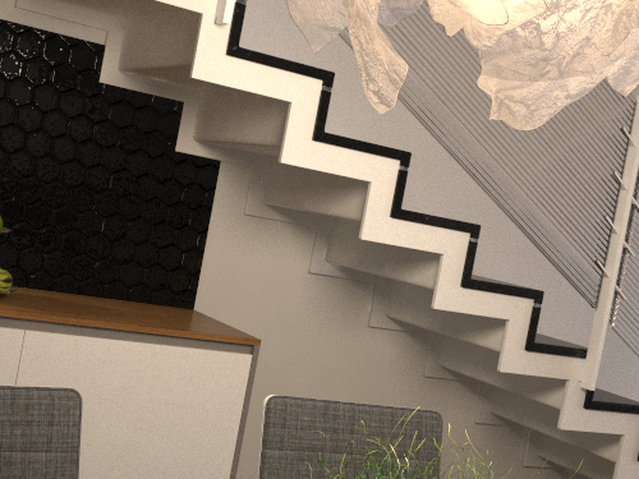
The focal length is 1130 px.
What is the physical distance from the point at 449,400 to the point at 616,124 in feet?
4.86

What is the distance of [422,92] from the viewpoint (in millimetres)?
3287

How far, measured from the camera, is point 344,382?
4.36 meters

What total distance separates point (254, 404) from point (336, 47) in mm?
1348

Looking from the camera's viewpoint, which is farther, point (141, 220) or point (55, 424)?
point (141, 220)

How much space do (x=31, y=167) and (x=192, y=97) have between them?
23.1 inches

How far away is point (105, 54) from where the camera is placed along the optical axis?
381 centimetres

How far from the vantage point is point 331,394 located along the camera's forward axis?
4342 mm

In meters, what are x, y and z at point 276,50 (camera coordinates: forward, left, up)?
(4.10, 0.15, 0.67)

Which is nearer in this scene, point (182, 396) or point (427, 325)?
point (182, 396)

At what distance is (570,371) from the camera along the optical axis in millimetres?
3709

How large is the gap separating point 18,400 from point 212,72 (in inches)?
51.8

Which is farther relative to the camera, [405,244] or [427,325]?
[427,325]

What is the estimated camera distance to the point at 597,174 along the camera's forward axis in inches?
142

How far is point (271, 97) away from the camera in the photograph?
3153mm

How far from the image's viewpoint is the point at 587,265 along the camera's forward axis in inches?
143

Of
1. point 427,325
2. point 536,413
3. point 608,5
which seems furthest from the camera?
point 536,413

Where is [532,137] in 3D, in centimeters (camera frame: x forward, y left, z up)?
(347, -66, 32)

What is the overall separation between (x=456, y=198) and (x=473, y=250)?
1.05m

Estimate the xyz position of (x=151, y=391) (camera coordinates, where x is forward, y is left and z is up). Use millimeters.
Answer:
(3375, 489, -447)

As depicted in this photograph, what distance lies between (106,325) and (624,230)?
5.48 ft

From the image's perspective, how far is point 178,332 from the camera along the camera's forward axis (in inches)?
134

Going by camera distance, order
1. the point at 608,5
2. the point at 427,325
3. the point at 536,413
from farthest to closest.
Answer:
the point at 536,413, the point at 427,325, the point at 608,5
